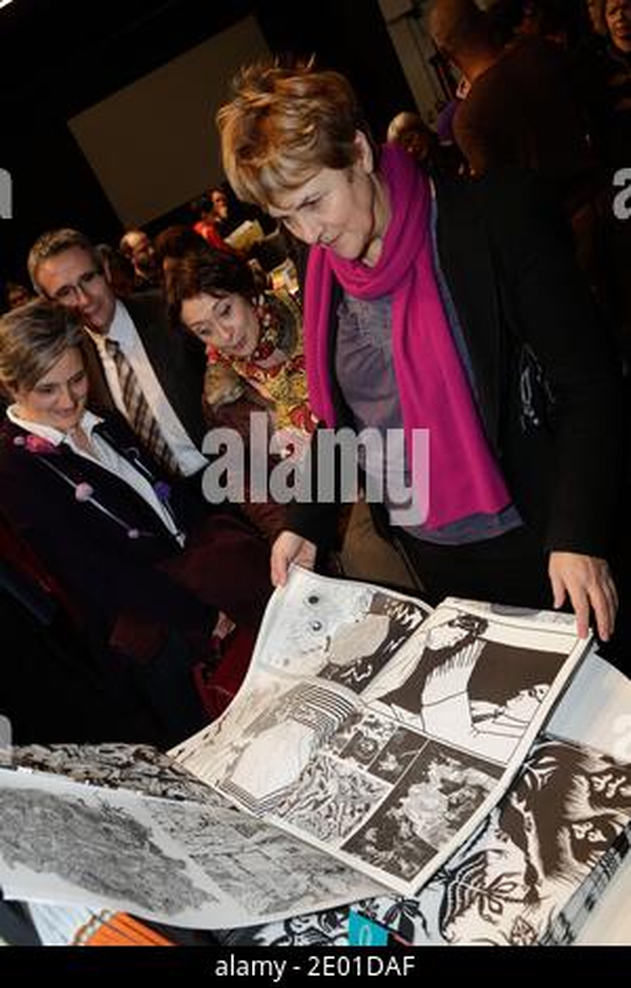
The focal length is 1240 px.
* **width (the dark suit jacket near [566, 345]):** 0.53 meters
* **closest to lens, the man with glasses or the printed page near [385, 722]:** The printed page
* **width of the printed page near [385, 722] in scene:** 0.39 meters
